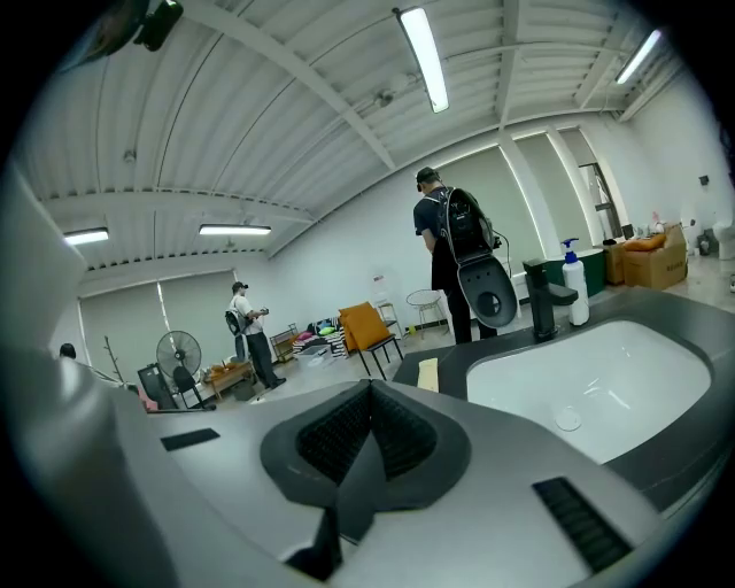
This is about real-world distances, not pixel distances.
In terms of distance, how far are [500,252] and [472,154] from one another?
5.537 ft

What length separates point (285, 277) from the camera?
4228 mm

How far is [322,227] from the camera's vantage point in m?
3.500

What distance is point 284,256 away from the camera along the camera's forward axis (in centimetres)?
413.8

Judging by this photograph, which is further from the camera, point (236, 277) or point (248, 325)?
point (236, 277)

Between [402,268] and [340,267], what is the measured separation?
1.283 m

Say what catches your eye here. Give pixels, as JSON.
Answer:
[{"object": "beige strip", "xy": [427, 376]}]

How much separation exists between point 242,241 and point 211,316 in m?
1.807

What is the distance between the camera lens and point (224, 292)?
3338 mm

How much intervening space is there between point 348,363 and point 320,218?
295.3 centimetres

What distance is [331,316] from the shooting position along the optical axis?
148.32 inches

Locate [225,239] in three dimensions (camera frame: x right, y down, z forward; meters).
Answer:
(-3.027, -1.168, 2.903)

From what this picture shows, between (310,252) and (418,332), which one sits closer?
(418,332)

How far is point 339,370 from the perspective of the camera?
251.6 centimetres

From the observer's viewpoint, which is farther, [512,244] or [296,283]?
[296,283]

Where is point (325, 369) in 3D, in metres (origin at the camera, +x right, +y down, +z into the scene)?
(-0.749, 1.244, 2.717)

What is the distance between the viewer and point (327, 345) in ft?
10.076

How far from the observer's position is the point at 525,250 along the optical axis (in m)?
2.088
